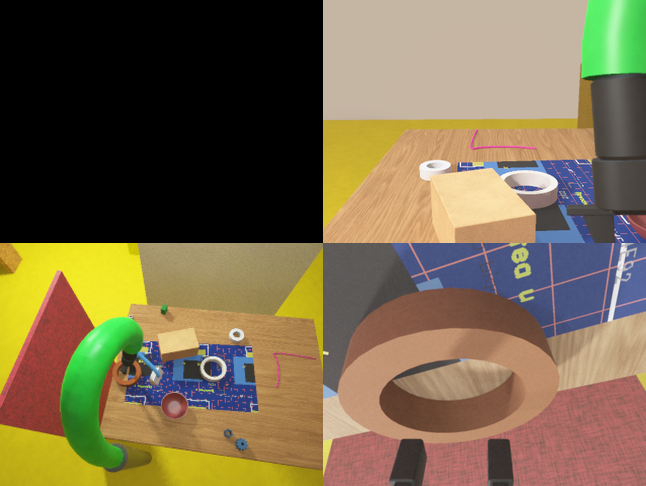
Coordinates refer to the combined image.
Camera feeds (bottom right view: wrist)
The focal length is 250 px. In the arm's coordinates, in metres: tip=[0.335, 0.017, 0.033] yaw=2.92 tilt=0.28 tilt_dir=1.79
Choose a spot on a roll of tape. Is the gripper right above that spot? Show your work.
Roll of tape: at (441, 337)
Spot straight below the gripper: (451, 362)
Gap right in the picture ~ -0.001 m
Gap up in the picture ~ 0.046 m
Picture right, in the arm's axes = (cos(yaw), sin(yaw)) = (cos(2.92), sin(2.92)) = (-0.976, 0.220)
Picture up, in the arm's axes = (-sin(yaw), cos(yaw)) = (-0.220, -0.976)
Move = gap right * picture right + gap up * picture up = -0.001 * (-0.976, 0.220) + 0.046 * (-0.220, -0.976) = (-0.009, -0.045) m
Target = tip + move = (0.335, 0.017) + (-0.009, -0.045) = (0.326, -0.028) m
Length of the move = sqrt((-0.009)**2 + (-0.045)**2) = 0.046 m
Lined up (within 0.02 m)? 0.046 >= 0.02, so no
